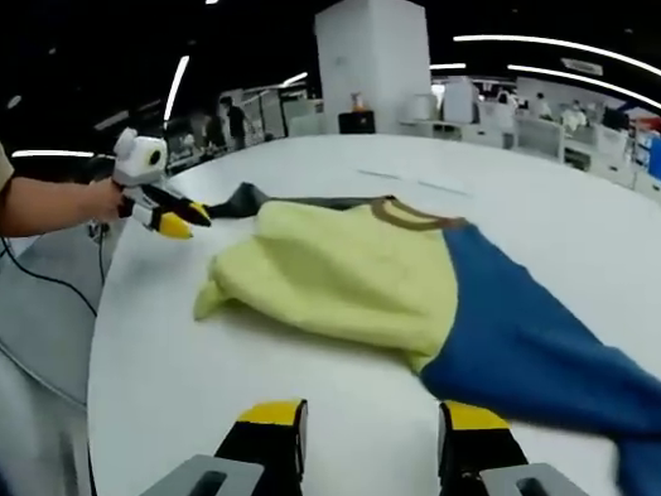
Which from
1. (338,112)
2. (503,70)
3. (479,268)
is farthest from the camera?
(503,70)

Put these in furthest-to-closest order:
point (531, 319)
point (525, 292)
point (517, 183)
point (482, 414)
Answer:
point (517, 183)
point (525, 292)
point (531, 319)
point (482, 414)

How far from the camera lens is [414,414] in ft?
0.374

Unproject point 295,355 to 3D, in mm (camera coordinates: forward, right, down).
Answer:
(162, -24, 68)

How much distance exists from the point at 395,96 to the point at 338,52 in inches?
37.90

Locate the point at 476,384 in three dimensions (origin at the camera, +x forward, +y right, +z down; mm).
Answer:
(113, 76, 72)

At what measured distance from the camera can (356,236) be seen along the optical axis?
25.6cm

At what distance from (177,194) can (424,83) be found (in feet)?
11.425

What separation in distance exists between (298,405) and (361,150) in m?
0.833

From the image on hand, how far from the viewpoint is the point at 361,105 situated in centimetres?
267.9

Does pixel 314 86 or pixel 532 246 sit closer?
pixel 532 246

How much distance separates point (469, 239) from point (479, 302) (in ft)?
0.327

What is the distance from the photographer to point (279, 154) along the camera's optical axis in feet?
3.489

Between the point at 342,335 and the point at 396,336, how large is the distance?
0.115 feet

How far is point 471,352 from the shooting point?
0.132m

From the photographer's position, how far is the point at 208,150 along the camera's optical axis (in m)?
5.003

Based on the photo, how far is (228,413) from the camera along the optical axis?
12.9 centimetres

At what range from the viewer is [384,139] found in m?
1.045

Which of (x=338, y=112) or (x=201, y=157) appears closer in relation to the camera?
(x=338, y=112)

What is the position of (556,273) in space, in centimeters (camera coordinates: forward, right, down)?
(18.6, 21.1, 1.8)

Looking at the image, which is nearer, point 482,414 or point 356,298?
point 482,414

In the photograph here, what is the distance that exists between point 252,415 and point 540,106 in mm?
6784

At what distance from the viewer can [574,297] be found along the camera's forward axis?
155 mm
